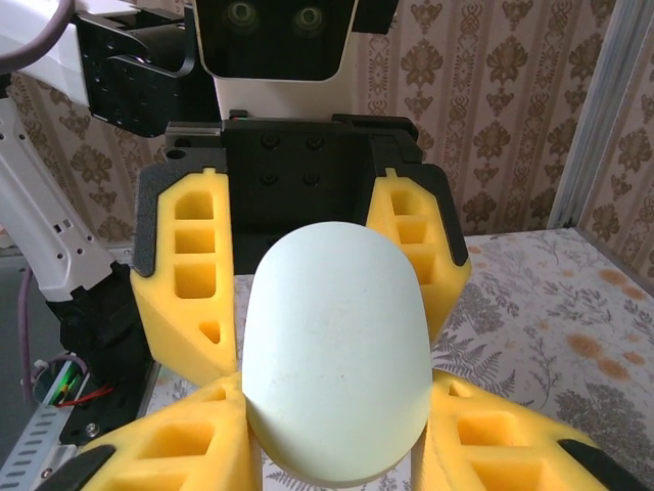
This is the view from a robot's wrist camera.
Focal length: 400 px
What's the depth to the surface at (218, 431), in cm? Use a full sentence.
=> The estimated depth of the surface at (218, 431) from the camera is 6.8 cm.
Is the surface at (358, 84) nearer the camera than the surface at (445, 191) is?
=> No.
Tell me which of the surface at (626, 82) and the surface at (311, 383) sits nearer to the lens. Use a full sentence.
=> The nearer to the camera, of the surface at (626, 82) and the surface at (311, 383), is the surface at (311, 383).
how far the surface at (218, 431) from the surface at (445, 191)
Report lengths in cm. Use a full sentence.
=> The distance of the surface at (218, 431) from the surface at (445, 191) is about 10.1 cm.
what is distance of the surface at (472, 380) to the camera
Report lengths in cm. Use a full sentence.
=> Measured from the camera, the surface at (472, 380) is 47.6 cm away.
